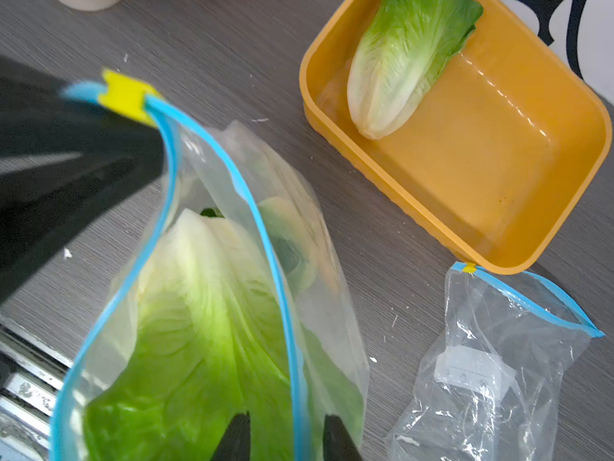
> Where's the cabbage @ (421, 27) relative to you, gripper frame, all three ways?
right 12.5 cm, up 14.3 cm, forward 30.9 cm
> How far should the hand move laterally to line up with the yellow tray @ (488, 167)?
right 26.1 cm
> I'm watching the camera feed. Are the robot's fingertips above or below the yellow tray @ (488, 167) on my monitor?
below
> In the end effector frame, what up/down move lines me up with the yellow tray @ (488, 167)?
up 0.3 cm
